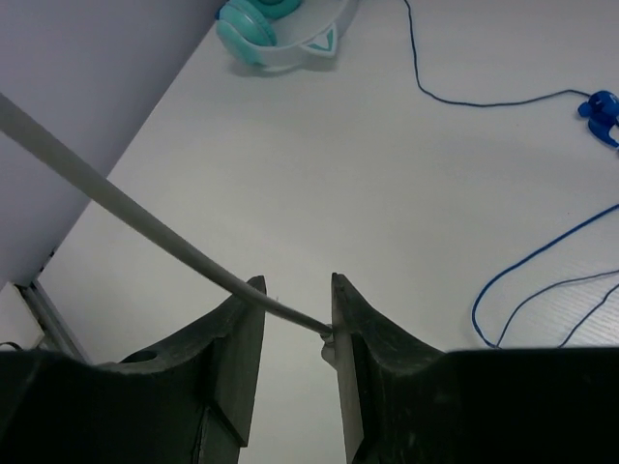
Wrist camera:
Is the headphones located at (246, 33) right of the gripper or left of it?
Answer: left
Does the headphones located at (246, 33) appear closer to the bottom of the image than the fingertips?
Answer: no
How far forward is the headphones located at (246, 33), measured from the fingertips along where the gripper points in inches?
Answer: around 17.0 inches
